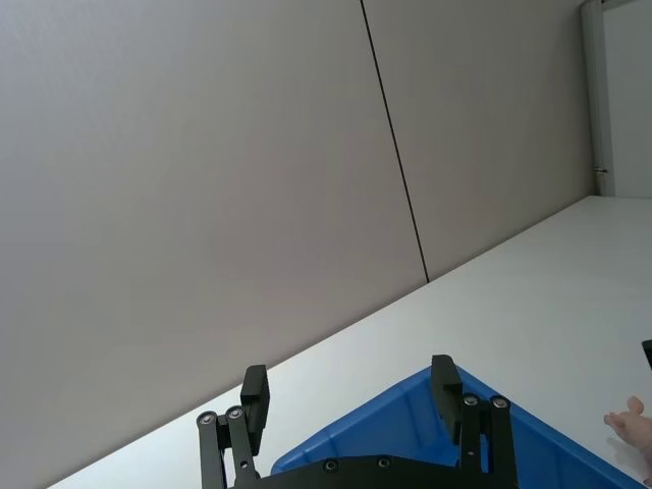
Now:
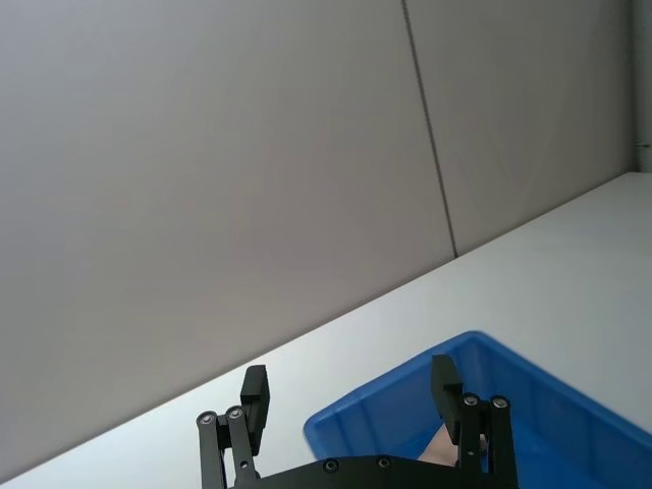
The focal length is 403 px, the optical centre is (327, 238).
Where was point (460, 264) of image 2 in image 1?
[432, 289]
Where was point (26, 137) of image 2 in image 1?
out of view
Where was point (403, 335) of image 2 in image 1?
[377, 364]
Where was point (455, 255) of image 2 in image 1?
[427, 280]
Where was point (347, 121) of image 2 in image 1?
[318, 150]
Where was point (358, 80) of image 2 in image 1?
[328, 110]
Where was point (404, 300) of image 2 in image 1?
[377, 326]
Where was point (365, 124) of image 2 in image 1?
[335, 153]
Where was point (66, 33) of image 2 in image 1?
[28, 62]
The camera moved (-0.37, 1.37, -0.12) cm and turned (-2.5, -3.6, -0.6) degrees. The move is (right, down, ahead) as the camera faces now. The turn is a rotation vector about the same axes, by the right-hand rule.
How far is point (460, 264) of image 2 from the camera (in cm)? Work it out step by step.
Match in image 1: (432, 289)
Lens distortion: small
Without the rotation = (432, 289) rotated by (2.5, 3.6, 0.6) degrees = (459, 273)
Shift in y = 273 - 264 = 9 px, too small to triangulate
Estimated depth ~ 62.9 cm
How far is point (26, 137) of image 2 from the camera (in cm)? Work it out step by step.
Match in image 1: out of view, so can't triangulate
Estimated depth ~ 39.9 cm
